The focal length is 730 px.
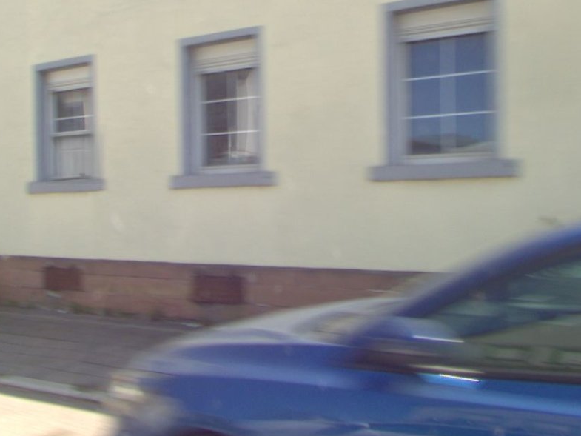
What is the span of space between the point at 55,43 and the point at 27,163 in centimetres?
157

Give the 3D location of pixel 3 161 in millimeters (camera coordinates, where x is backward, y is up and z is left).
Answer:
(-9709, 761, 3965)

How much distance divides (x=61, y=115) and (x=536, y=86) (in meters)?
6.17

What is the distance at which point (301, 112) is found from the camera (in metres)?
7.47

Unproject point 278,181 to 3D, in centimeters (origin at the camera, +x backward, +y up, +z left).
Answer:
(-762, 37, 14)

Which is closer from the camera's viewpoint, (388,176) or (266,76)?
(388,176)

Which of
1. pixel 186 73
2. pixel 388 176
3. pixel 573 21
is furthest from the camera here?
pixel 186 73

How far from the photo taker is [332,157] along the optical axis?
7345 millimetres

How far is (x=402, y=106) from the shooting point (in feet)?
23.5

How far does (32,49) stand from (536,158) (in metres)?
6.45

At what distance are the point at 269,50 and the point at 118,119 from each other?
7.22 ft

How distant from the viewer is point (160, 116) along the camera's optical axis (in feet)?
27.4

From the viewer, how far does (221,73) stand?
324 inches

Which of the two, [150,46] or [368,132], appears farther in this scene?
[150,46]

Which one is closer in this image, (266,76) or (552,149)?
(552,149)

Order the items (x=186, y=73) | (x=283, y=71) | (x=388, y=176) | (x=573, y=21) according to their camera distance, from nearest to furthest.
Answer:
(x=573, y=21), (x=388, y=176), (x=283, y=71), (x=186, y=73)

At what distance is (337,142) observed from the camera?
7.30 metres

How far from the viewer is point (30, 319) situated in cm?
850

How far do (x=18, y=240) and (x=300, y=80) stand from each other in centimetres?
465

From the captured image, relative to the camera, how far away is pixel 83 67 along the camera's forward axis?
914 centimetres

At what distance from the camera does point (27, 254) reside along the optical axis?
31.2 ft

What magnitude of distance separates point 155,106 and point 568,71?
4.42 meters

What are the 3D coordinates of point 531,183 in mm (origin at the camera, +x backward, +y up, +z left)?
(-6449, 287, -2051)
